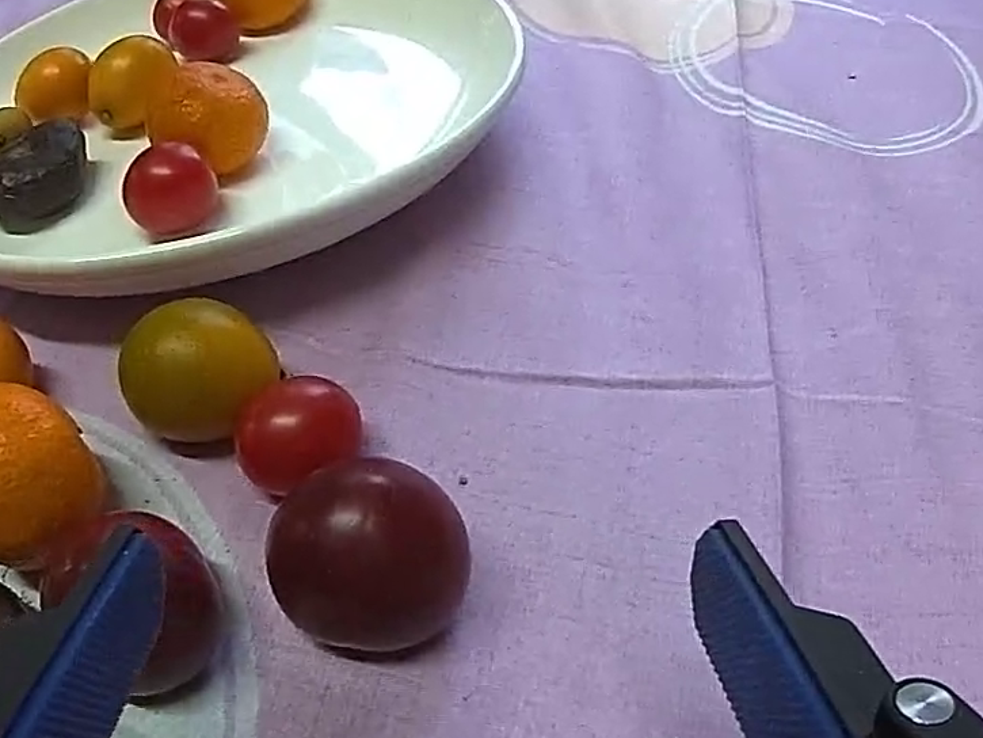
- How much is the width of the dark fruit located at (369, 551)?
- 3.9 cm
